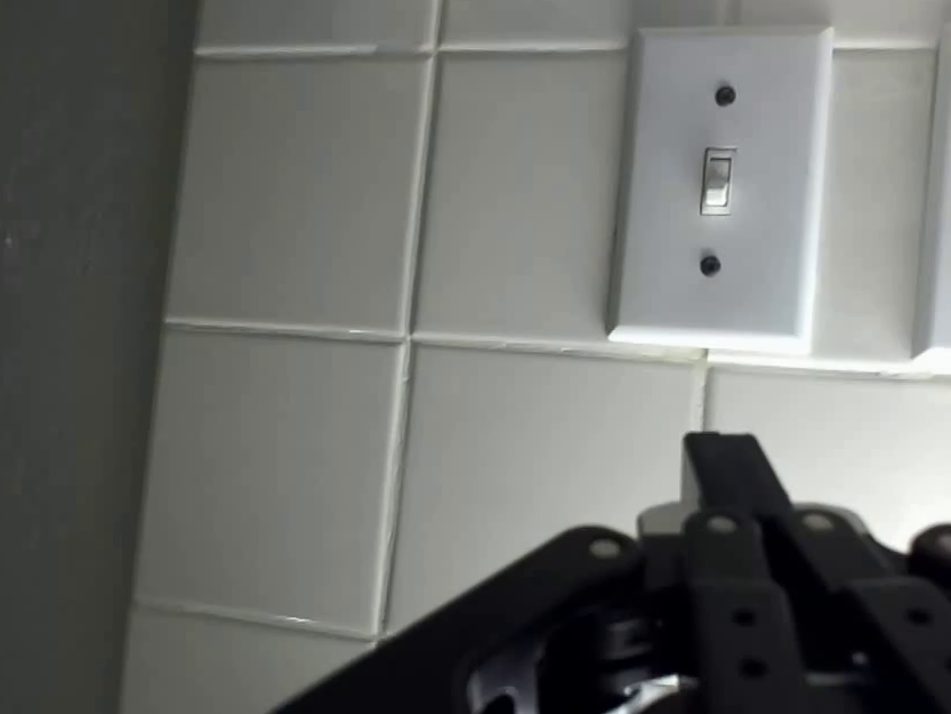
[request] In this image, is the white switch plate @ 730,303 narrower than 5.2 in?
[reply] yep
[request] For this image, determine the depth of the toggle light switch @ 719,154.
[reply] 28.9 cm
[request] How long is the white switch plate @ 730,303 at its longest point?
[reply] 11.3 cm
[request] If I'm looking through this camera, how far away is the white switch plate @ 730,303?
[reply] 28.3 cm
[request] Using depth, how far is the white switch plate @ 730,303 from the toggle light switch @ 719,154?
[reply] 5.2 cm
